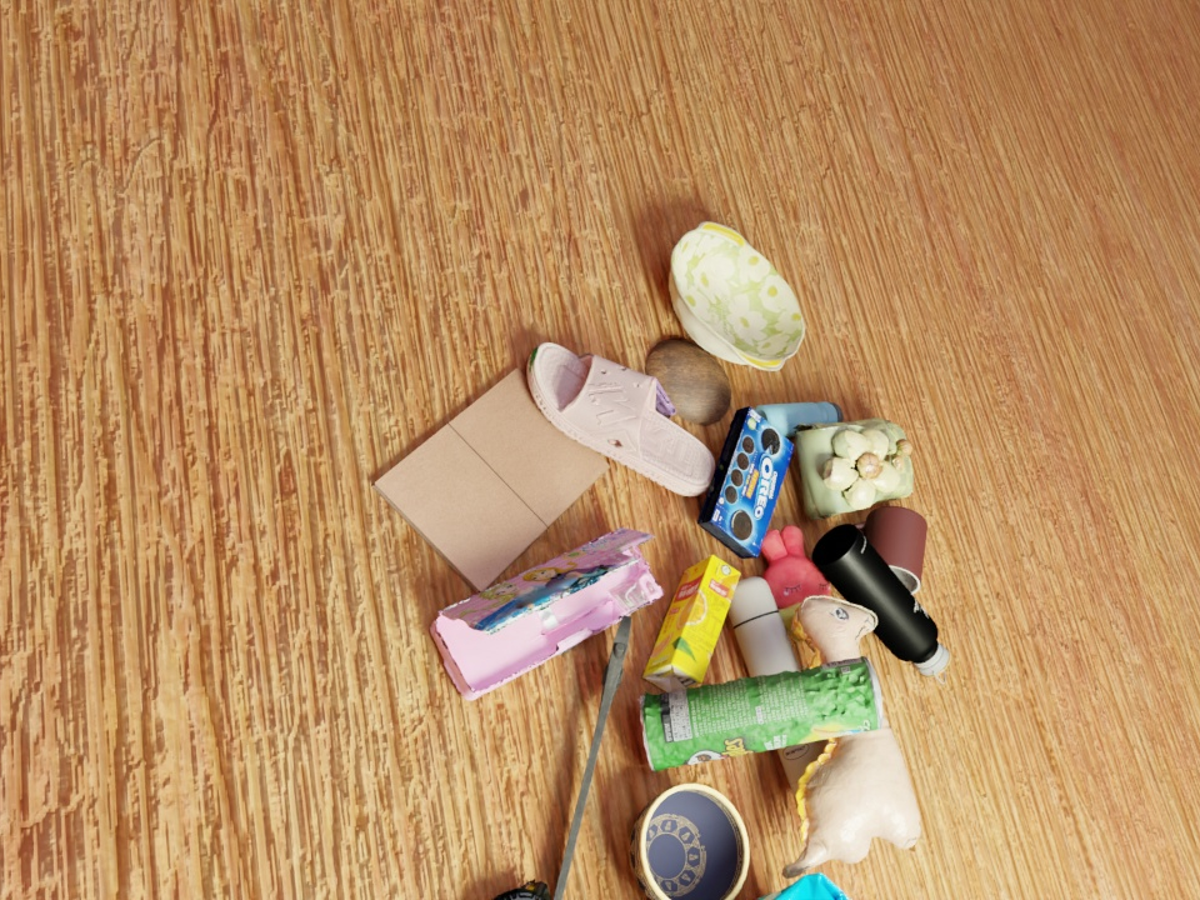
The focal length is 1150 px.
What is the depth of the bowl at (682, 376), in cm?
131.2
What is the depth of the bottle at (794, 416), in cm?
137.0
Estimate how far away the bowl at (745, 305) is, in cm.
135.1
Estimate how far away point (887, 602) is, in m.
1.258
